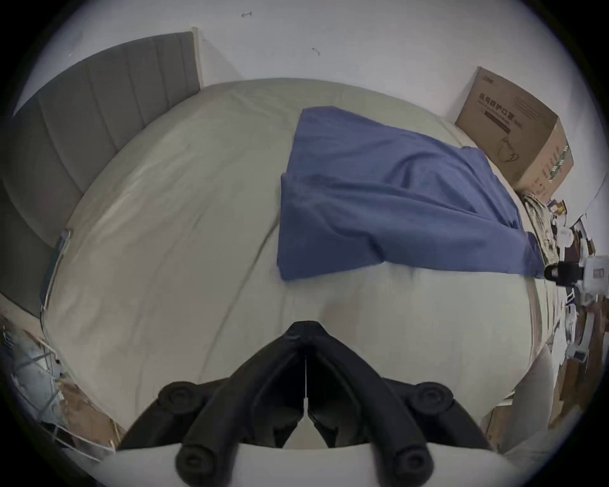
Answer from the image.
nearest pick (the point at 454,305, the point at 292,109) = the point at 454,305
the point at 268,121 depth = 30.4 centimeters
d(the point at 205,278, the point at 268,121) = 31.9 centimeters
the point at 454,305 / the point at 354,181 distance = 19.3 centimeters
more remote of the point at 205,278 and the point at 374,199 = the point at 374,199
the point at 354,181 camera range = 21.6 centimeters
distance between the point at 186,247 and the point at 374,199 = 21.8 centimeters
the point at 186,247 z distance from camera = 15.9 centimeters
